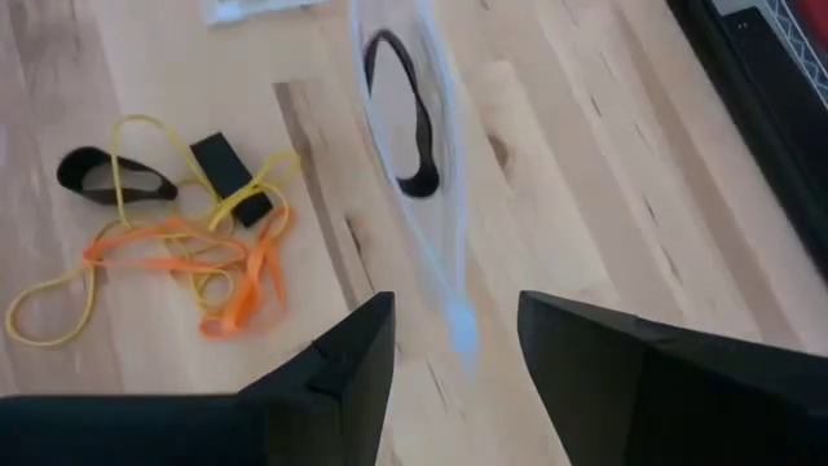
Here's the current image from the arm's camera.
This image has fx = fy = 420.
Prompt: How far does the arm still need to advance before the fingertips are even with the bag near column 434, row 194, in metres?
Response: 0.174 m.

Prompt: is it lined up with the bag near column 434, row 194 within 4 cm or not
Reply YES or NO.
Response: YES.

